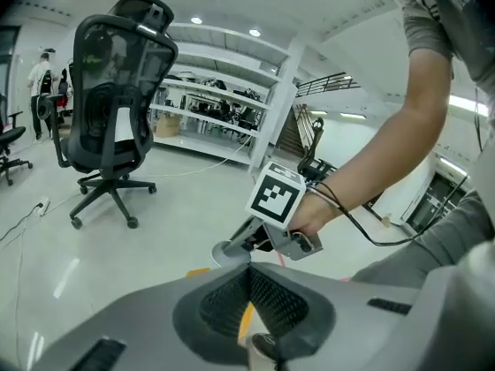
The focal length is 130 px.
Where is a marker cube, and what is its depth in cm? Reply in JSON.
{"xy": [277, 194], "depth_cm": 19.0}
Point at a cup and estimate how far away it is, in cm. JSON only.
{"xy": [229, 253], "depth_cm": 24.5}
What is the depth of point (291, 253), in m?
0.233
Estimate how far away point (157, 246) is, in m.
0.643
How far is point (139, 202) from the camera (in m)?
0.845
